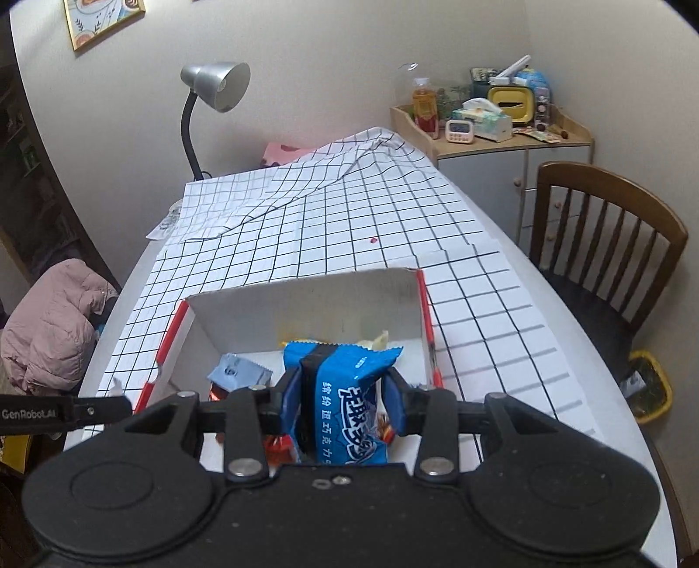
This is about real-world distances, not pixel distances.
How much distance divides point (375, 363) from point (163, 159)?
1141 millimetres

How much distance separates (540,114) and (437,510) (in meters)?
1.200

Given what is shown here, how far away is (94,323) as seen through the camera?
2.964 ft

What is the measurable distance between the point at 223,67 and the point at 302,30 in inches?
14.10

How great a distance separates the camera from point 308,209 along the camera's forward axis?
2.319 ft

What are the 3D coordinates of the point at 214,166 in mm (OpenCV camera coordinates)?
(-447, -456, 998)

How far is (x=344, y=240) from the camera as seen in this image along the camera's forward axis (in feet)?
1.927

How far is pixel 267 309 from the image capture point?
0.374 metres

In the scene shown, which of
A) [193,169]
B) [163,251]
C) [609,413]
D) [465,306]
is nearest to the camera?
[609,413]

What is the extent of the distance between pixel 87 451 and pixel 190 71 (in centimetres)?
88.7

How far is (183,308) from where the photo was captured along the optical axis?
0.360 m

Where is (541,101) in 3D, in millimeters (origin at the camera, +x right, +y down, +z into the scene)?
(662, -658, 786)

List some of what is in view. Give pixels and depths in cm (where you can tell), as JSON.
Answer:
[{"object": "pink jacket", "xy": [52, 319]}, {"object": "blue snack packet", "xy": [344, 393], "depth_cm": 12.1}, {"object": "box", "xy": [306, 297], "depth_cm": 36.0}, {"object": "wooden chair", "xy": [611, 244], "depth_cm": 65.1}, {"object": "desk lamp", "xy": [209, 96], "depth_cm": 62.0}, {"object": "cluttered cabinet", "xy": [484, 174], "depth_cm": 79.6}]

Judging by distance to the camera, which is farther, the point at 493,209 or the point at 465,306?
the point at 493,209

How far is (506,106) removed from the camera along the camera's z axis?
32.26 inches

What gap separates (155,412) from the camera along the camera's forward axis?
0.076 metres

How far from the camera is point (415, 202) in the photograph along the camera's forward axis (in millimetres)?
639

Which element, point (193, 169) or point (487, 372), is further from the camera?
point (193, 169)
